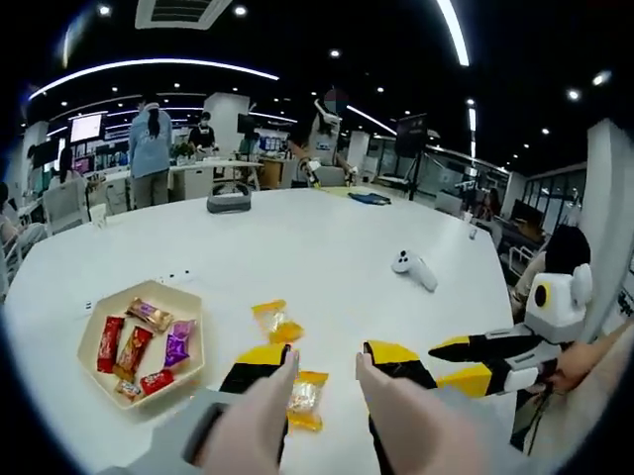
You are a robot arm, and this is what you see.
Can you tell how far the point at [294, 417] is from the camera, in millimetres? approximately 151 mm
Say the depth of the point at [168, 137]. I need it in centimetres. approximately 130.8 cm
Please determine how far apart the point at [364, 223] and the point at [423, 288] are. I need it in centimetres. approximately 42.3 cm
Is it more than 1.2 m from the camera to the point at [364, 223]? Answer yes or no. no
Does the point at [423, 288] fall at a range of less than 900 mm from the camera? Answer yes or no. yes
